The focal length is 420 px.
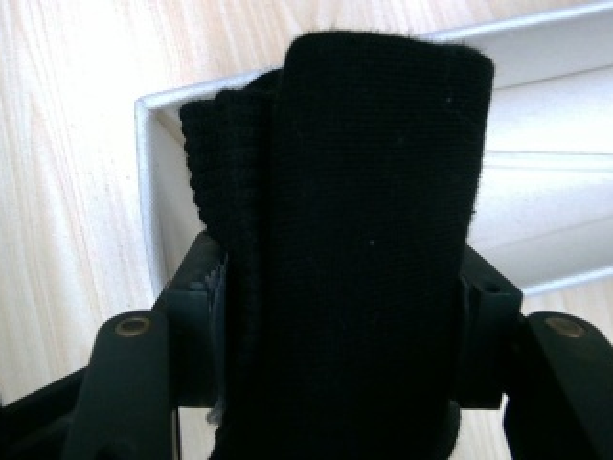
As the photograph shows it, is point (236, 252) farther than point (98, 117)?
No

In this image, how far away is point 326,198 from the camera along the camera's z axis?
0.072 metres

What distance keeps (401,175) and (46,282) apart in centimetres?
23.9

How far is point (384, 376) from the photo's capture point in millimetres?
76

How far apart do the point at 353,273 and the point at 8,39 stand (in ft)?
0.881

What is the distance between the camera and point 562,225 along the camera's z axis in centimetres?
27.1

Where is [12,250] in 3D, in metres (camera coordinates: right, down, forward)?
(-0.172, 0.012, 0.235)

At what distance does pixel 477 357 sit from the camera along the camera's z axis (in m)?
0.078

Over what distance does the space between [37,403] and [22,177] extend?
8.76 inches

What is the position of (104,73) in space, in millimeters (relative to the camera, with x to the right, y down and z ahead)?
(-119, -92, 239)

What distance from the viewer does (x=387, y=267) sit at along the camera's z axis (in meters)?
0.074

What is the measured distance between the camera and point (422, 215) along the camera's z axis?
7.4 cm

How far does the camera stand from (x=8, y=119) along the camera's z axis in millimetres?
233

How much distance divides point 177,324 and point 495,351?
0.058 metres

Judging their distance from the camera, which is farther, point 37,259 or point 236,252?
point 37,259

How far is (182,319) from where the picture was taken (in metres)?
0.072

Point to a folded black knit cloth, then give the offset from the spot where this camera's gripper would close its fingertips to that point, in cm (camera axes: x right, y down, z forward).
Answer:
(363, 192), offset (0.6, -1.3, -4.1)
